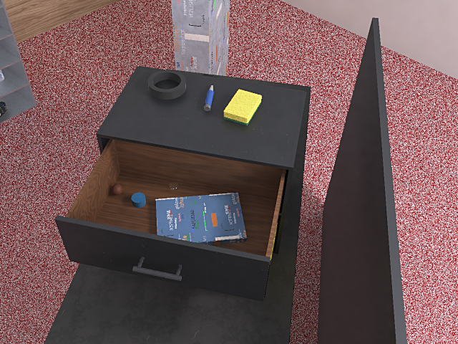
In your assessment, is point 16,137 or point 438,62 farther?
point 438,62

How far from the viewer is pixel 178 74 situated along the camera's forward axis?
4.336ft

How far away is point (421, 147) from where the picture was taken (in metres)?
2.759

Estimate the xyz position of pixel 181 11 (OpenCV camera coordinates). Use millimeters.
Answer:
(-222, -750, 2283)

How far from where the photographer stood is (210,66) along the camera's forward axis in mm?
2534

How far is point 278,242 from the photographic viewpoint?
1.336 metres

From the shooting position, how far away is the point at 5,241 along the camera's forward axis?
2240mm

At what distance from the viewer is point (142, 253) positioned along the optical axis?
3.399ft

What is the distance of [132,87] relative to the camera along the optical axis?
1316 millimetres

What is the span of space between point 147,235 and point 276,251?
48.8cm

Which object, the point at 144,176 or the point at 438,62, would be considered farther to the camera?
the point at 438,62

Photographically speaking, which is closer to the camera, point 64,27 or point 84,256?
point 84,256

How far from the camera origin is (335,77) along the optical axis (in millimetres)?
3200

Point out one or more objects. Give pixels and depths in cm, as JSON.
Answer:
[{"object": "sponge", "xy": [242, 107], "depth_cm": 122.8}]

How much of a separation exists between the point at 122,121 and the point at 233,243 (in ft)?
1.337

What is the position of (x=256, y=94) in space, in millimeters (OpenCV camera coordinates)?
(71, -201, 1266)

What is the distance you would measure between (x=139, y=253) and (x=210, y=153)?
28.4cm

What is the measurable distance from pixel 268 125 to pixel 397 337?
574mm
